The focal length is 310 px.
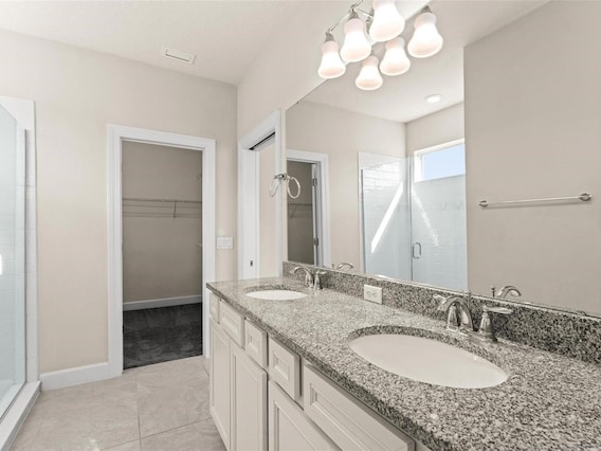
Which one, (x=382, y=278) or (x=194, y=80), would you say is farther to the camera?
(x=194, y=80)

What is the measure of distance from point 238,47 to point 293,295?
6.80 ft

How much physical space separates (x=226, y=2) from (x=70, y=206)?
192 cm

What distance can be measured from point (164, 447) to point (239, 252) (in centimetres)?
166

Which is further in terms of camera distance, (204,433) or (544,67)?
(204,433)

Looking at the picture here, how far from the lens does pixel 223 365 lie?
1.60 metres

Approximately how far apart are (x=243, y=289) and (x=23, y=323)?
182 cm

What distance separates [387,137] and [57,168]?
2486 mm

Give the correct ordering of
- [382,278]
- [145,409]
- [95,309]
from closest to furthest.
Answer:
[382,278] → [145,409] → [95,309]

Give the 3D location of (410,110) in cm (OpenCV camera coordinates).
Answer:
(46, -48, 132)

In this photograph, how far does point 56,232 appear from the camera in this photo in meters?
2.41

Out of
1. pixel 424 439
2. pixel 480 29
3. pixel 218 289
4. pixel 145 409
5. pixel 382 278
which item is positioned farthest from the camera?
pixel 145 409

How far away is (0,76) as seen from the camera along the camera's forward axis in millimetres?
2258

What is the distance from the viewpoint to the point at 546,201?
88 cm

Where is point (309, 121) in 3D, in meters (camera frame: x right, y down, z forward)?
(0.06, -0.66, 1.99)

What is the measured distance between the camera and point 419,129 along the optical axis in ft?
4.22

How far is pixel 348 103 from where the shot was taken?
66.3 inches

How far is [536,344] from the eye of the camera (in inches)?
34.0

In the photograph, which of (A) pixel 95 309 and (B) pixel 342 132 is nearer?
(B) pixel 342 132

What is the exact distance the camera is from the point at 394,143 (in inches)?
54.9

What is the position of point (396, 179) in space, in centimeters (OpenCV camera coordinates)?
(42, -20, 139)

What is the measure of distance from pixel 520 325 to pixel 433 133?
73cm

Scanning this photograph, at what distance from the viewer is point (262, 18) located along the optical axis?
2228mm
